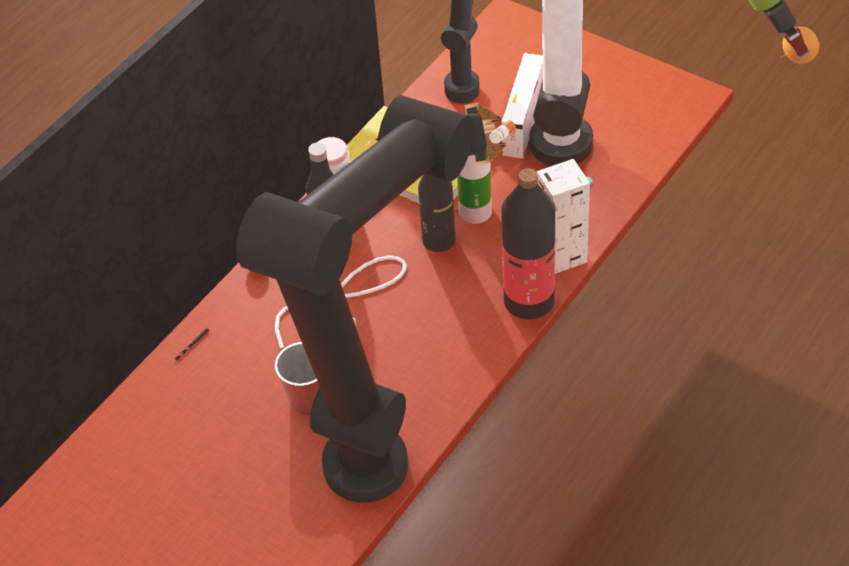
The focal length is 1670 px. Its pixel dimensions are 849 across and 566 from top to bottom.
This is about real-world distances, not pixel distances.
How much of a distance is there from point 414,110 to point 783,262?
5.116ft

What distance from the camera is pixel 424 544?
336.9cm

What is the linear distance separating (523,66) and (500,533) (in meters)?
0.943

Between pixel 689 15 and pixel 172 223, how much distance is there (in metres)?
1.651

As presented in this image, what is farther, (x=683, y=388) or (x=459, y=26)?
(x=683, y=388)

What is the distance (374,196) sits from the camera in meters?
2.273

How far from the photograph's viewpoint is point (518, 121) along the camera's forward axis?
3.047 meters

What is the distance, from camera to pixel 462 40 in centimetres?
308.6

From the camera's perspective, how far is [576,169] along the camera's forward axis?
110.43 inches

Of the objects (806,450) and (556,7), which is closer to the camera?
(556,7)

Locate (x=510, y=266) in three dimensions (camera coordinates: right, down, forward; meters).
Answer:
(0.143, -0.027, 2.777)

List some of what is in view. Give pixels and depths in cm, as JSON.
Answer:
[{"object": "box", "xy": [523, 104], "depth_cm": 307.5}, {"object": "bottle", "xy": [436, 213], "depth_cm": 289.5}]

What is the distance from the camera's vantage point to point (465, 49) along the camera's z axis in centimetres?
312.6

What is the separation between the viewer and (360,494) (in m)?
2.621

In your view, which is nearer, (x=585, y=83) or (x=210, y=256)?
(x=585, y=83)

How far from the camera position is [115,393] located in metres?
2.807

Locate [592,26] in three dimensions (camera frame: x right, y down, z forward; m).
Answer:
(0.435, -0.667, 4.344)

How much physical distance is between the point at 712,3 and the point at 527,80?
1.424 meters
